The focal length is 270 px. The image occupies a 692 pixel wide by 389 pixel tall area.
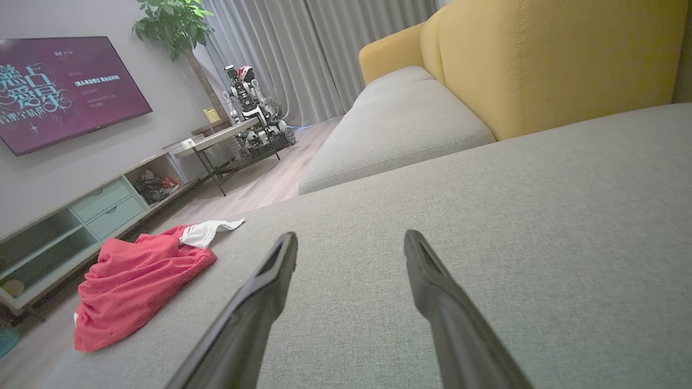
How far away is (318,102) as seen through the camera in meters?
3.988

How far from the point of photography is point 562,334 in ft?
0.592

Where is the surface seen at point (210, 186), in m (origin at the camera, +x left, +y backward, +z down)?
(1.440, -2.859, -0.084)

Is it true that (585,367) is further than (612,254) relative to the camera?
No

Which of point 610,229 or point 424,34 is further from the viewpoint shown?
point 424,34

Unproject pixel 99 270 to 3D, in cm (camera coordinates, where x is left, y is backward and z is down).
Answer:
(37.1, -39.4, 11.5)

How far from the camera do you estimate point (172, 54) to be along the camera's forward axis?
10.472 feet

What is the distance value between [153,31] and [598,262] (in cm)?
430.8

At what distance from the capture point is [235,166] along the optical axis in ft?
9.360

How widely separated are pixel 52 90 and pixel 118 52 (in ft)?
2.982

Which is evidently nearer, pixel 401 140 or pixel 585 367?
pixel 585 367

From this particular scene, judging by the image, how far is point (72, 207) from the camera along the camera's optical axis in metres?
1.793

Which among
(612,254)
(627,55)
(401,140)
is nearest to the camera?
(612,254)

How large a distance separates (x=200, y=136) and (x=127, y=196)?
3.435 ft

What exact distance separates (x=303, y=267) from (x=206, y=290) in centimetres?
15.7

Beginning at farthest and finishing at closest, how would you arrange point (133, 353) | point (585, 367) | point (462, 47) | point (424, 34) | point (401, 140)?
point (424, 34)
point (462, 47)
point (401, 140)
point (133, 353)
point (585, 367)

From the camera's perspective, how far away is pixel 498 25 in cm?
53.4

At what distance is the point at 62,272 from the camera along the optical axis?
1679 mm

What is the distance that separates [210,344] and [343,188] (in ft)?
1.487

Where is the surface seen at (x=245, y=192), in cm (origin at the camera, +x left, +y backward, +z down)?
(81.8, -220.2, -1.5)

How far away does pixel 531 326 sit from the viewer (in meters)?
0.192

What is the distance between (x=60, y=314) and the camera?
1.483 metres

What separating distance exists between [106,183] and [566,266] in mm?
2632
